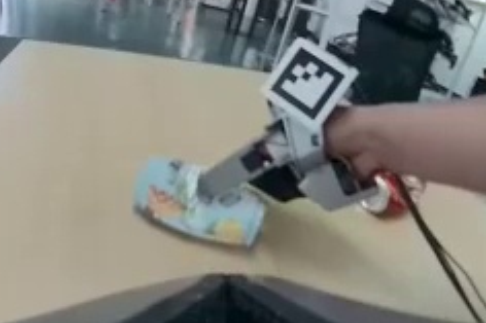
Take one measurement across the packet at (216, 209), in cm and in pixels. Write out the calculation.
Actual size ≈ 15.1 cm
Edges: (138, 180), (261, 227)
Apparent size = √((261 − 138)² + (227 − 180)²) = 132 px
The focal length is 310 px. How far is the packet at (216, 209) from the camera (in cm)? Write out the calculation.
Distance from the camera = focal length × actual size ÷ apparent size = 310 × 15.1 ÷ 132 = 35.5 cm
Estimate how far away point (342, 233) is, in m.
0.40
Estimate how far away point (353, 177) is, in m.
0.31
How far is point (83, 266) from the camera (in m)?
0.27
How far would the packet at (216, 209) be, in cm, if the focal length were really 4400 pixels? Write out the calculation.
Distance from the camera = focal length × actual size ÷ apparent size = 4400 × 15.1 ÷ 132 = 503.3 cm
